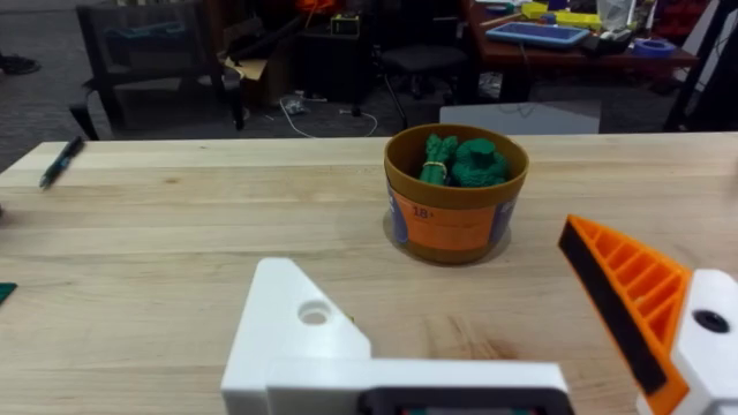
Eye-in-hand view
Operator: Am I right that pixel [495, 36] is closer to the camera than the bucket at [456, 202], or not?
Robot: No
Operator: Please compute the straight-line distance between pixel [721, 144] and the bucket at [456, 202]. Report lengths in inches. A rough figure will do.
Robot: About 21 in.
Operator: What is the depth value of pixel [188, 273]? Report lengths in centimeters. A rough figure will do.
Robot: Maybe 42 cm.
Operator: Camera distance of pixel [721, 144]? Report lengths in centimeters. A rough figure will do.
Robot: Maybe 64 cm.
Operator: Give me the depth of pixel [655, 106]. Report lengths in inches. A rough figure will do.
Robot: Somewhere near 102 in.
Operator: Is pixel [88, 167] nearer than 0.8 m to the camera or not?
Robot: Yes
